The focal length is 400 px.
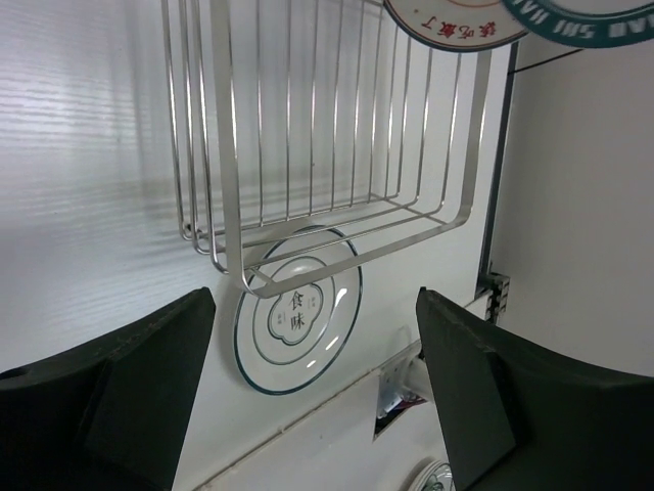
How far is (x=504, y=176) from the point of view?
0.955 metres

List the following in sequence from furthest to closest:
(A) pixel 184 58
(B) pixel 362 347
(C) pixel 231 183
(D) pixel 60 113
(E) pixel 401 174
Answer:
(B) pixel 362 347 > (E) pixel 401 174 > (A) pixel 184 58 > (D) pixel 60 113 > (C) pixel 231 183

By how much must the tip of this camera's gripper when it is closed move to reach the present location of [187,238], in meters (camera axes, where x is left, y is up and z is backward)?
(0.101, 0.024, -0.152)

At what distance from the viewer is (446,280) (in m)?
0.700

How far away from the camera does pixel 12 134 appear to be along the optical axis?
0.220m

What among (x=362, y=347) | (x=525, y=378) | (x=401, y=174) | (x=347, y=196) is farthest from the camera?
(x=362, y=347)

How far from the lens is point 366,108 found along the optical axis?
1.431ft

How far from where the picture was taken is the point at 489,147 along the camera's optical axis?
0.721m

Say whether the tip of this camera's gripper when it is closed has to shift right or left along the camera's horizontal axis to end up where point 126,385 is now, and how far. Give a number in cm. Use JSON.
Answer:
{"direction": "left", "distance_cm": 3.7}

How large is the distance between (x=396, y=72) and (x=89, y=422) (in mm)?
470

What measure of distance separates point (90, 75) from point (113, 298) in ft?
0.478

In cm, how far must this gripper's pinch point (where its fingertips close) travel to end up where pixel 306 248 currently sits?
26.0

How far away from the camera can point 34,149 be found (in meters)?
0.228

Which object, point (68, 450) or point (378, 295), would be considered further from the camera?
point (378, 295)

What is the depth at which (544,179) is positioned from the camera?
2.949ft

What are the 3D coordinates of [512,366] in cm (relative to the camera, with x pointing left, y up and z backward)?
(-3.3, -2.2, -7.3)

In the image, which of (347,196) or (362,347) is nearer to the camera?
(347,196)

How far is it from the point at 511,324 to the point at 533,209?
29.6 cm

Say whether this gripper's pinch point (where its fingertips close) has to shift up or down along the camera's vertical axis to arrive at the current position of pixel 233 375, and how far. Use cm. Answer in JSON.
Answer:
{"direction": "down", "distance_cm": 10.4}

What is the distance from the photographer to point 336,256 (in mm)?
453

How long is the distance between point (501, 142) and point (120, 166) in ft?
2.787

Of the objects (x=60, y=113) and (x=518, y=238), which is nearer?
(x=60, y=113)

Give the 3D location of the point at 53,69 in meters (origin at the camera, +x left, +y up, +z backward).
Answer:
(0.158, 0.101, -0.226)

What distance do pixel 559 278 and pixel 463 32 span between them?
72.4 centimetres

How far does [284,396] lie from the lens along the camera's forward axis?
0.441 m

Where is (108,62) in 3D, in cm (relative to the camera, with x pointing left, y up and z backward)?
(13.8, 11.4, -24.6)

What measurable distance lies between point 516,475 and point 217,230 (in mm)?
294
